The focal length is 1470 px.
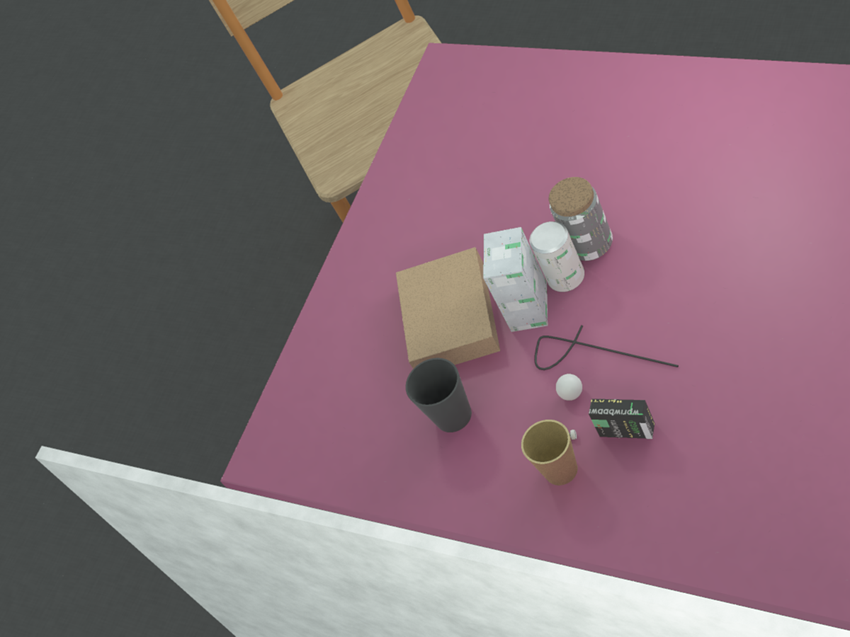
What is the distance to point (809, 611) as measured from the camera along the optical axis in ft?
6.816

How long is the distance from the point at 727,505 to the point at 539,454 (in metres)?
0.304

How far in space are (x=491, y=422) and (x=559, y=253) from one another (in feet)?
0.986

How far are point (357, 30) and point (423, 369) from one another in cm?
220.9

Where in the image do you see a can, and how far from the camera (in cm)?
(557, 256), 244.6 cm

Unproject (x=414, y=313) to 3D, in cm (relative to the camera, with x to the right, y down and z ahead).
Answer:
(-1.8, -0.8, 255.1)

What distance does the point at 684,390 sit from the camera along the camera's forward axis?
2.344m

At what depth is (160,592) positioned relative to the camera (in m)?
3.514

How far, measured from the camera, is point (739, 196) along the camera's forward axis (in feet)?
8.267

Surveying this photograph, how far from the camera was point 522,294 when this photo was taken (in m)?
2.430

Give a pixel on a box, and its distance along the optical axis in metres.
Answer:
[622, 418], 2.279 metres

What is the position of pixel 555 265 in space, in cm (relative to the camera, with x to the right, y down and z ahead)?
(21.8, -8.8, 246.4)

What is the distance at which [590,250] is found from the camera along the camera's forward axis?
8.266 ft

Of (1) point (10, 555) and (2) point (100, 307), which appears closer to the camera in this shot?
(1) point (10, 555)

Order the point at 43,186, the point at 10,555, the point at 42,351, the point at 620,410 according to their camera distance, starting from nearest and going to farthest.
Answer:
the point at 620,410
the point at 10,555
the point at 42,351
the point at 43,186

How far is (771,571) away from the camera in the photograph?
2129 mm

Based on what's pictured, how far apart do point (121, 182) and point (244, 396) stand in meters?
0.968

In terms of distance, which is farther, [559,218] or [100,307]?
[100,307]

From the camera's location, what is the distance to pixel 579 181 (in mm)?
2469
